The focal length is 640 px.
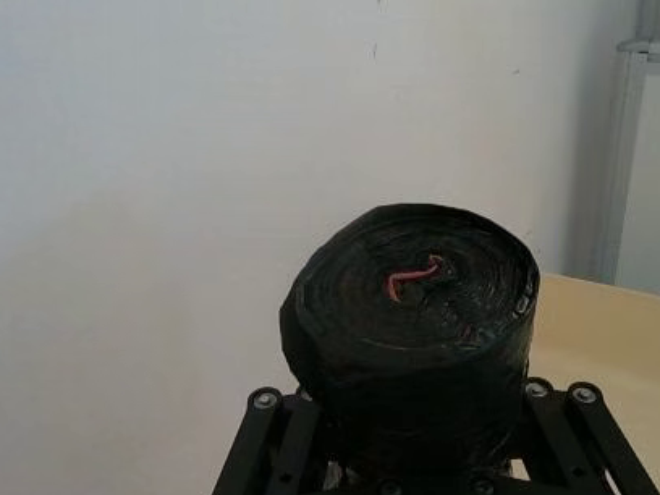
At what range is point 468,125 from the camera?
408 millimetres

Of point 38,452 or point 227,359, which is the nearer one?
point 38,452

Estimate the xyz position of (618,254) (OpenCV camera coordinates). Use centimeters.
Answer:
(32.0, 0.7, 67.7)

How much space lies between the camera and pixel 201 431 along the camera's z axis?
0.290 meters

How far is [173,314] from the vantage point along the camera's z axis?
10.12 inches

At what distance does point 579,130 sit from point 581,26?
0.106 meters

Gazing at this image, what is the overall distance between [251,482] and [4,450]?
127mm

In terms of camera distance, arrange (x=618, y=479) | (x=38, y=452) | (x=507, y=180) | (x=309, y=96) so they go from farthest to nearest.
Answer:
(x=507, y=180) → (x=309, y=96) → (x=38, y=452) → (x=618, y=479)

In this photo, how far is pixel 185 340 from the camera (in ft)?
0.872

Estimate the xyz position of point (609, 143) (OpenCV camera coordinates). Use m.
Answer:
(0.302, -0.114, 0.667)

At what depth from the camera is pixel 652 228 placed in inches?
25.51

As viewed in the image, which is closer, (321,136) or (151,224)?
(151,224)

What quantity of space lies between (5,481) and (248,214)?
0.425 ft

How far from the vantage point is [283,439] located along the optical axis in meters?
0.140

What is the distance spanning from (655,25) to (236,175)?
64.2 centimetres

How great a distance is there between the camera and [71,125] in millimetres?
203

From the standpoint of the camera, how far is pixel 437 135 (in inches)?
14.89

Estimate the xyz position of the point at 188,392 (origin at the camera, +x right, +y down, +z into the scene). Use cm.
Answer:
(-6.0, 6.2, 27.7)

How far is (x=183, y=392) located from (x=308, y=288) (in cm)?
16.7

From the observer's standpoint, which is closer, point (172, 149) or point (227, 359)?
point (172, 149)

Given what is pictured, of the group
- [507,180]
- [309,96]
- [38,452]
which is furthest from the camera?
[507,180]

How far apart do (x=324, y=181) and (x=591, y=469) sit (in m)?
0.202

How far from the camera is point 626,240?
26.25 inches
